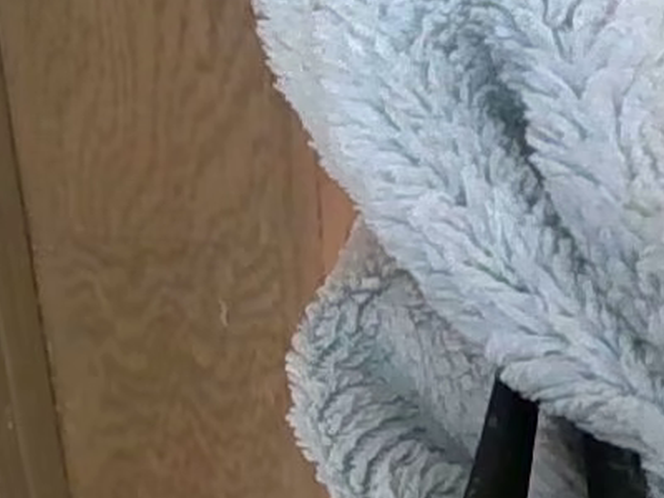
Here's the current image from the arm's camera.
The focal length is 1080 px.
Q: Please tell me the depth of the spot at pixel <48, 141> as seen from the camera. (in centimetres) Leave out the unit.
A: 52.0
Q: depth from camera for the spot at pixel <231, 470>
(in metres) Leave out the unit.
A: 0.577
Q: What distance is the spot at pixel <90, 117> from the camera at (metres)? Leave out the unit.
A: 0.511
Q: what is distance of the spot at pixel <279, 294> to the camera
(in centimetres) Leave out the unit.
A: 53.1
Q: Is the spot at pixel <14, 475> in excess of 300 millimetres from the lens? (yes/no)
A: yes
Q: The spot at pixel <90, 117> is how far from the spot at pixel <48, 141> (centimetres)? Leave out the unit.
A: 2.3
